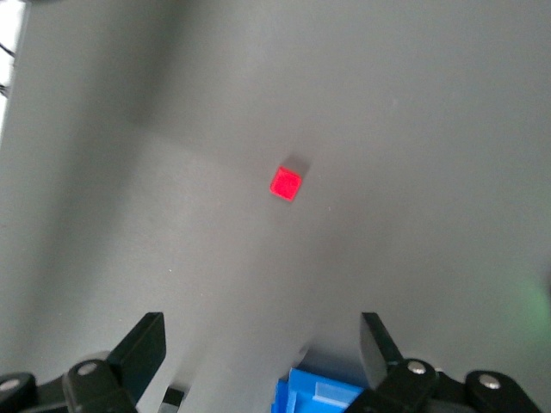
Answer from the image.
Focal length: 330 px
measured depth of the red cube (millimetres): 502
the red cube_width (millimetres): 40
